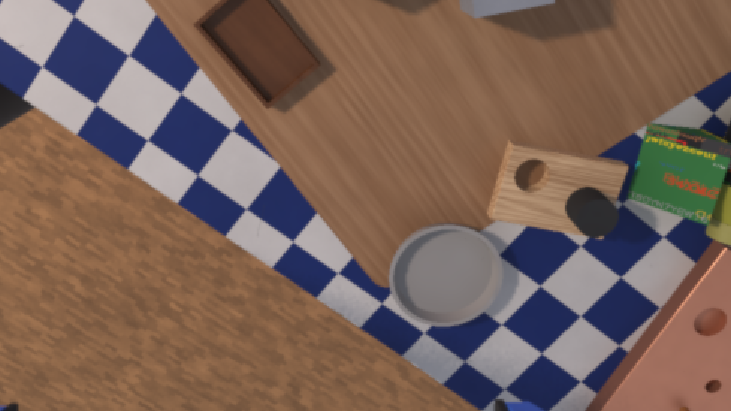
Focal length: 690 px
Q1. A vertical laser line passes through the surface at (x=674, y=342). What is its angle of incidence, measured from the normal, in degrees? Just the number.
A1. 0

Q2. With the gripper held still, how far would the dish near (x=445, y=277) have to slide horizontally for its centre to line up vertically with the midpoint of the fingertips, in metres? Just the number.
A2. 0.18

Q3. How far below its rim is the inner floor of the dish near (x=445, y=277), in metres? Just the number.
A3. 0.01

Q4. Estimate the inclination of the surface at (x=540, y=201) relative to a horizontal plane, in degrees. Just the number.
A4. 0

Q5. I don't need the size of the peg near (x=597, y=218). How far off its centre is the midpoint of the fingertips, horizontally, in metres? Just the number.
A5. 0.21

